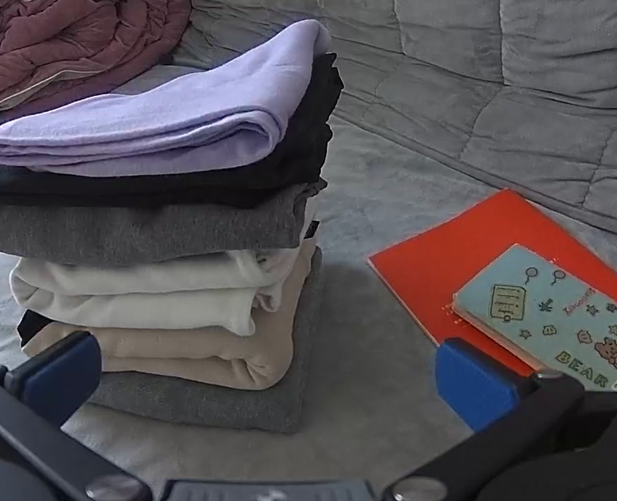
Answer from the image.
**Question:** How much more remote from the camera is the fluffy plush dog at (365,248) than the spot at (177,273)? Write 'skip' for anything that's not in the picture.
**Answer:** skip

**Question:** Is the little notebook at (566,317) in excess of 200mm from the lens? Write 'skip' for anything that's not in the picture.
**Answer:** Yes.

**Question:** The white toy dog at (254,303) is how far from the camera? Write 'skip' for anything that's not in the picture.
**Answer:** skip

